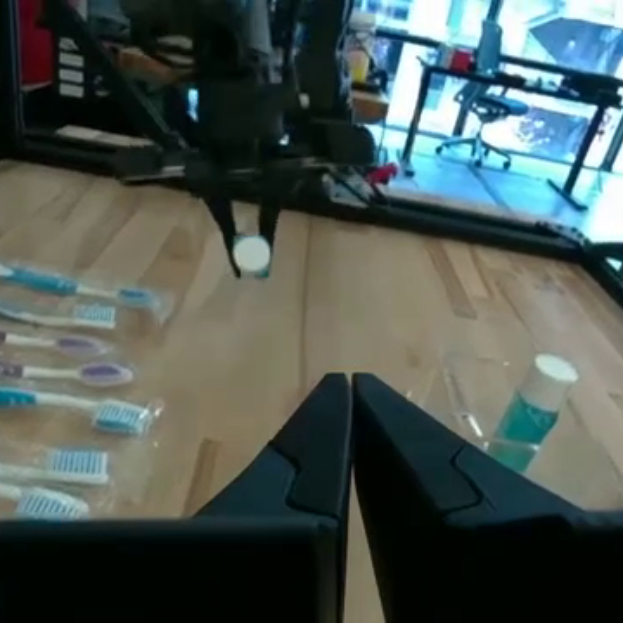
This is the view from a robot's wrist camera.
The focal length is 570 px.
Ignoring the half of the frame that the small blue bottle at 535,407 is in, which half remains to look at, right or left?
left
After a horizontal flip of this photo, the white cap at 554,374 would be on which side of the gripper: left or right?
left
